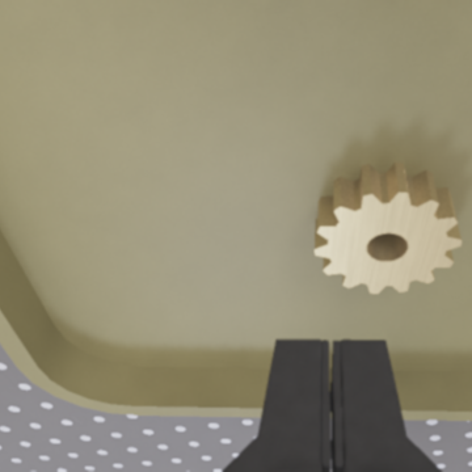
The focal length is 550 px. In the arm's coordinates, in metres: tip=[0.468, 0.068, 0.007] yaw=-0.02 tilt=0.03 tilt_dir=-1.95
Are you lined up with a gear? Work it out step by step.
Gear: pixel (386, 213)
Going straight down, the gripper lands at: (330, 184)
Error right in the image ≈ 0.016 m
Error up in the image ≈ 0.001 m
Image right, in the arm's axes = (cos(yaw), sin(yaw)) = (cos(-0.02), sin(-0.02)) = (1.000, -0.020)
Image up, in the arm's axes = (-sin(yaw), cos(yaw)) = (0.020, 1.000)
Move = error right * image right + error up * image up = 0.016 * (1.000, -0.020) + 0.001 * (0.020, 1.000) = (0.016, 0.001) m
Target = tip + move = (0.468, 0.068) + (0.016, 0.001) = (0.484, 0.069) m
Length of the move = sqrt(0.016^2 + 0.001^2) = 0.016 m
Lined up (within 0.02 m)? 0.016 < 0.02, so yes
